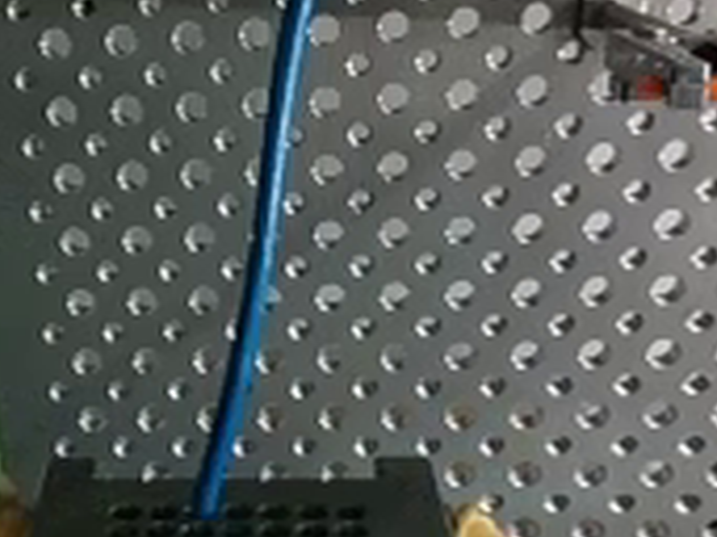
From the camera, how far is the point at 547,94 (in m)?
0.380

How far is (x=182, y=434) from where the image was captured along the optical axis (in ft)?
1.338

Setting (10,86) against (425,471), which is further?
(10,86)

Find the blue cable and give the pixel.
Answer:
(266, 228)

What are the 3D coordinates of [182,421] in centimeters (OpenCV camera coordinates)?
(-5.7, 5.0, 40.7)

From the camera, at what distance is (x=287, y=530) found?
0.401 ft

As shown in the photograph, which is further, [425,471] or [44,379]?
[44,379]

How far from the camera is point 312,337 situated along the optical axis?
398 millimetres

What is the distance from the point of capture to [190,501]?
12.6 centimetres

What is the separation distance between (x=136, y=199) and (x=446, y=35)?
0.341 ft

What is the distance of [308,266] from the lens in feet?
1.290

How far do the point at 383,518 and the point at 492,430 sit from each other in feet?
0.938

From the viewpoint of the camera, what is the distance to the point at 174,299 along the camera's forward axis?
0.396 meters

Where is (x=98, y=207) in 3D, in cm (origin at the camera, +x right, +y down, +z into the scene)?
(-8.1, -1.9, 39.1)

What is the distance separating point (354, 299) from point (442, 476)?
0.216 feet

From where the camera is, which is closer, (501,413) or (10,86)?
(10,86)

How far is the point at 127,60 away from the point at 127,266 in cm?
6.3

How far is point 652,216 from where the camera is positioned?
38.8 cm
